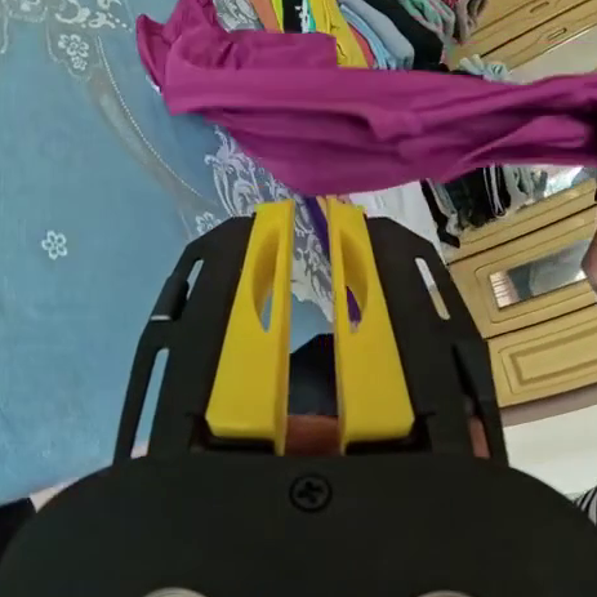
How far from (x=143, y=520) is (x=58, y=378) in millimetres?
311

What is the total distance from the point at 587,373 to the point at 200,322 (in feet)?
7.601

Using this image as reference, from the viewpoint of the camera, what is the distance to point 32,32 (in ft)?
0.958

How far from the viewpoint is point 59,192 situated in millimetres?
318

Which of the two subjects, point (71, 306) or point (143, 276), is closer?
point (71, 306)

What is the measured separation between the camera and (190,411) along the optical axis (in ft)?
0.227

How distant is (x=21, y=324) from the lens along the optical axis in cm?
27.4

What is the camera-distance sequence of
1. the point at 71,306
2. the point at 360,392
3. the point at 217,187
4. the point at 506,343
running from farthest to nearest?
the point at 506,343, the point at 217,187, the point at 71,306, the point at 360,392

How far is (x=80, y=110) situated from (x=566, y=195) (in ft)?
6.347

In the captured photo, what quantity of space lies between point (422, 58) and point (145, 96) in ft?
3.598

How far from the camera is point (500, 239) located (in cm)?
172.8

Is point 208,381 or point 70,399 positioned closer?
point 208,381

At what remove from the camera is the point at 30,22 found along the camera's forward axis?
287 millimetres

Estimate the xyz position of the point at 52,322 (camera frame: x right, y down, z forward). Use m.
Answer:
(-0.227, 0.033, 0.297)

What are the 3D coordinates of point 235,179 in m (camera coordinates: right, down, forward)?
(-0.097, -0.175, 0.521)

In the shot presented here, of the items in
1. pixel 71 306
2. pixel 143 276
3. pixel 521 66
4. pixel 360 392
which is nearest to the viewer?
pixel 360 392

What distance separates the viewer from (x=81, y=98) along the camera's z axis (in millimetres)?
345

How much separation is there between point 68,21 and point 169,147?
237mm

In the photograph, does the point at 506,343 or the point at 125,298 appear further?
the point at 506,343

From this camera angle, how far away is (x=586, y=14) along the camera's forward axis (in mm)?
1020

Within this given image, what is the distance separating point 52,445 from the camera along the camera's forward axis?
0.273 meters

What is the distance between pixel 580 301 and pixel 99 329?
2.056 meters

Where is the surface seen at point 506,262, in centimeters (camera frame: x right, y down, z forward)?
(110.7, -15.3, 174.9)
